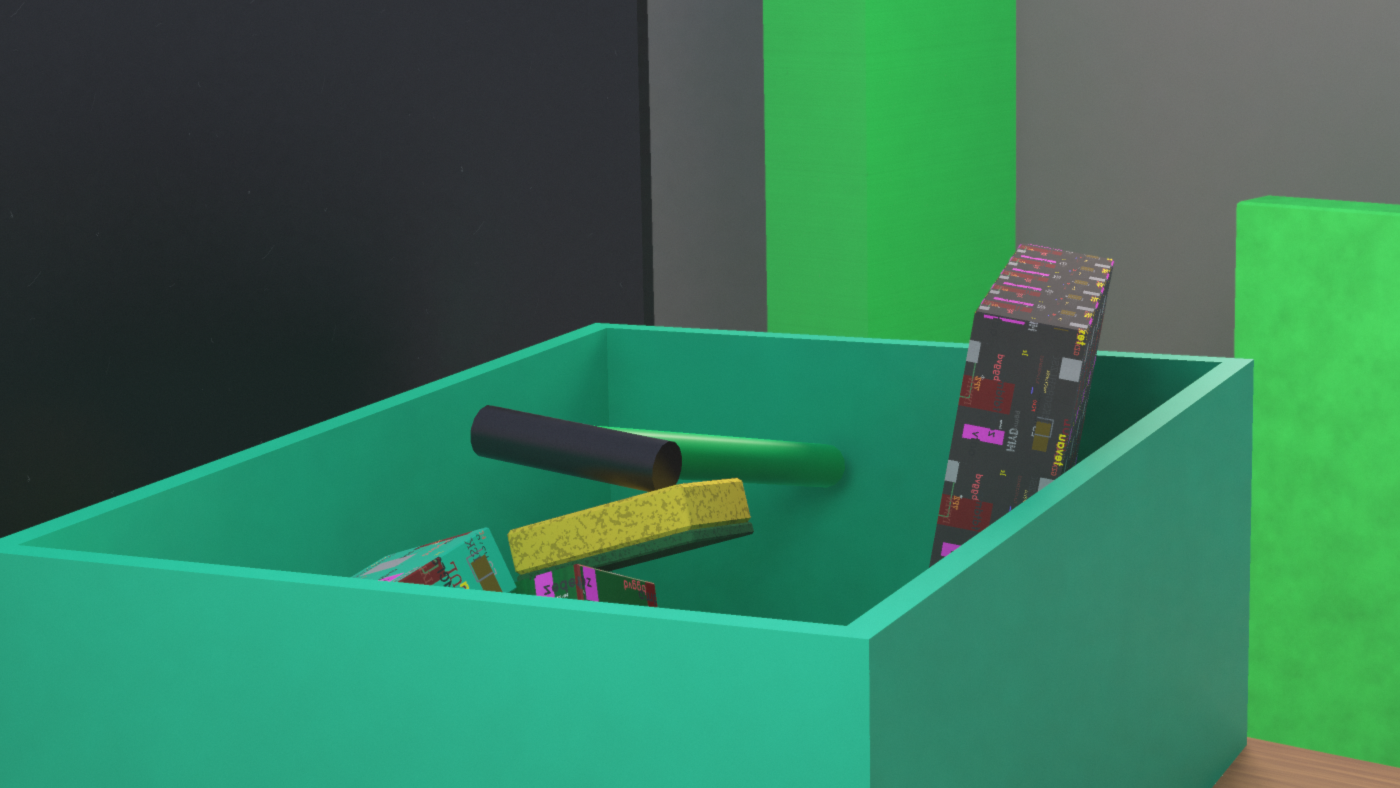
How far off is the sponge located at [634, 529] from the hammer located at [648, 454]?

0.05 metres

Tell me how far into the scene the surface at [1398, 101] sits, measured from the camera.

4.77 metres

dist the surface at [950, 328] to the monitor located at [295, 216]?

2.81 metres

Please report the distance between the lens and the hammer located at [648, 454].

1.41 metres

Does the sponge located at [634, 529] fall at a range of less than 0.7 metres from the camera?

no

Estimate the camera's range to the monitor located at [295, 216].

1.73 metres

